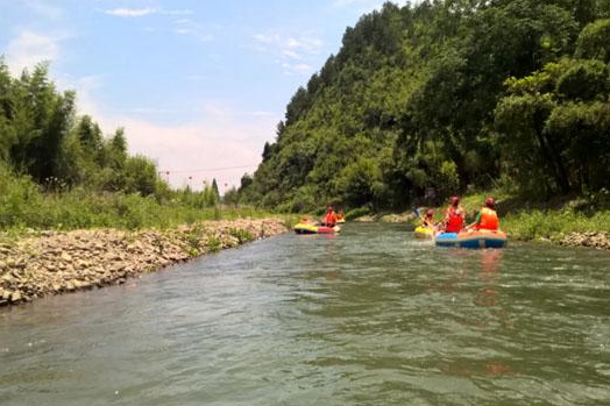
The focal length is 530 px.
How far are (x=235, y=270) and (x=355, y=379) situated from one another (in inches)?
326

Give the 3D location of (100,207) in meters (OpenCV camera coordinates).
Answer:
(-7.14, 0.16, 18.68)

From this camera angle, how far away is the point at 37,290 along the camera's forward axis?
9329 mm

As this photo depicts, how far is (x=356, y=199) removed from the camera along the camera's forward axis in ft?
185

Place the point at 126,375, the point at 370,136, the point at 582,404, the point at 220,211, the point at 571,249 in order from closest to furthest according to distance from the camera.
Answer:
the point at 582,404, the point at 126,375, the point at 571,249, the point at 220,211, the point at 370,136

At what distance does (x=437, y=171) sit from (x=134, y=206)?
91.4ft

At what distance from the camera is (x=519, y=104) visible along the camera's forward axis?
2046 centimetres

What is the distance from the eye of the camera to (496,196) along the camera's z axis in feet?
95.3

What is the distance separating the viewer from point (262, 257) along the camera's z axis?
15901mm

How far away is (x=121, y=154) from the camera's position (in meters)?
35.5

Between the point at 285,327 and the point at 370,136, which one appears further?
the point at 370,136

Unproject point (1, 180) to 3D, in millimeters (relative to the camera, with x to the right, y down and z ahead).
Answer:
(-8309, -607, 14631)

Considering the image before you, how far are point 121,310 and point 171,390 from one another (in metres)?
3.85

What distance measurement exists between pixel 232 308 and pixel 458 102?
68.4ft

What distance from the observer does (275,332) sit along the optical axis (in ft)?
21.9

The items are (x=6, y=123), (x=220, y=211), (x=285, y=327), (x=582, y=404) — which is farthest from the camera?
(x=220, y=211)

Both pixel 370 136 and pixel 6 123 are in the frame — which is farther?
pixel 370 136

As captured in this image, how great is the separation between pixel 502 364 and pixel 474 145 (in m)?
29.7

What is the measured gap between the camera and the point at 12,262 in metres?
9.54

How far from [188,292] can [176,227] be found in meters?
10.5

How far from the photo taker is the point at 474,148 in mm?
33783

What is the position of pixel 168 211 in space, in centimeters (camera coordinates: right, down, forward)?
(-613, 36, 2397)

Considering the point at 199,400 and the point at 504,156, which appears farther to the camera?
the point at 504,156
